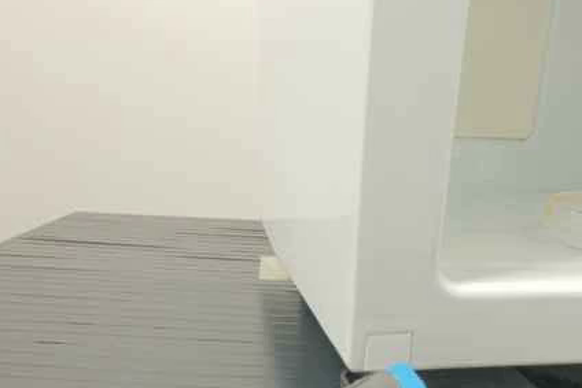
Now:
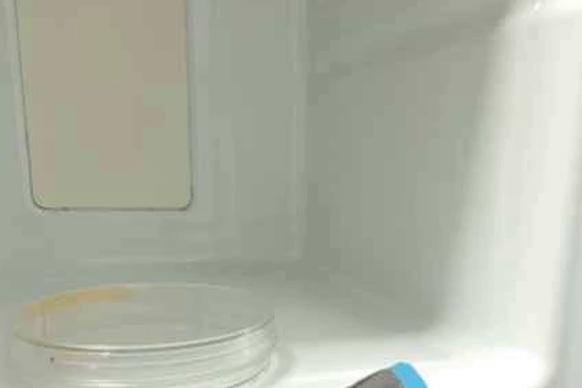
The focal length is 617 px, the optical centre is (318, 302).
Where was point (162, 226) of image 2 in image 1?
[505, 152]
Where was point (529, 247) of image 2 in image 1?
out of view
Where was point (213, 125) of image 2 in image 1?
[560, 67]
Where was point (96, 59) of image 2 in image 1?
[480, 11]
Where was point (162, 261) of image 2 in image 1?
[500, 181]
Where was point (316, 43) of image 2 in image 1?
out of view
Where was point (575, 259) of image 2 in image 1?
out of view
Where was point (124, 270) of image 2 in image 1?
[476, 187]
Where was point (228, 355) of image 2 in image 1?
out of view
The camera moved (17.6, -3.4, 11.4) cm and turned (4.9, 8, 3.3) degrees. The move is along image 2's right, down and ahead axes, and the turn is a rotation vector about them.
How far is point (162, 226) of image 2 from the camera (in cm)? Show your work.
In image 1: (505, 152)
Lens distortion: small
With the camera's turn undone = (505, 152) rotated by (-4.9, -8, -3.3) degrees = (405, 203)
Disparity in x = 405 - 162 = 243 px
Pixels from centre = 405 - 318 = 87 px
Depth = (focal length · move right - pixels from centre · move ahead) / disparity = (617 · 17.6 - 87 · 11.4) / 243 = (10859.2 - 991.8) / 243 = 9867.4 / 243 = 40.6 cm
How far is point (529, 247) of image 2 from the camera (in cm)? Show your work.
In image 1: out of view, so can't triangulate
Depth ≈ 22.6 cm
